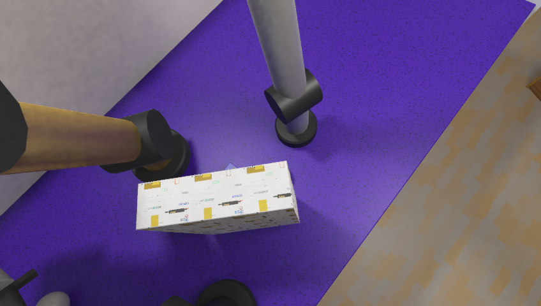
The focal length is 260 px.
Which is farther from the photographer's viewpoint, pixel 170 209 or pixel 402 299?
pixel 402 299

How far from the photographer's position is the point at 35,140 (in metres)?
0.28

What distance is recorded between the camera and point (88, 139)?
35.2cm

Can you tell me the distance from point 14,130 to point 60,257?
511mm

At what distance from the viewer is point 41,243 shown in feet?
2.02

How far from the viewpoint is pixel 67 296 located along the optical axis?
54.7 cm

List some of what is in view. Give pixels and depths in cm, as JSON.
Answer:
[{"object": "box", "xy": [219, 201], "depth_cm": 30.7}]

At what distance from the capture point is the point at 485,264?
1.06 metres

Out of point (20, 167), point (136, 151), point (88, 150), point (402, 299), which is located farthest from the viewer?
point (402, 299)

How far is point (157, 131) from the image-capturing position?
0.52 m

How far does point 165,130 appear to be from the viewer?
0.55m

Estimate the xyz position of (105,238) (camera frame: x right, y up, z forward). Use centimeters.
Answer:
(-37.9, -19.6, 59.8)

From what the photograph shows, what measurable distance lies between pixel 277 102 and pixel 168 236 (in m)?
0.39

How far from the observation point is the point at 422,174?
3.964ft

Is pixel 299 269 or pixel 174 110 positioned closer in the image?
pixel 299 269

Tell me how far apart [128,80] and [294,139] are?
48.3cm

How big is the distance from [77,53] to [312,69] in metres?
0.54

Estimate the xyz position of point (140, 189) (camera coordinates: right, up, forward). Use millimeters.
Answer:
(-163, -46, 326)
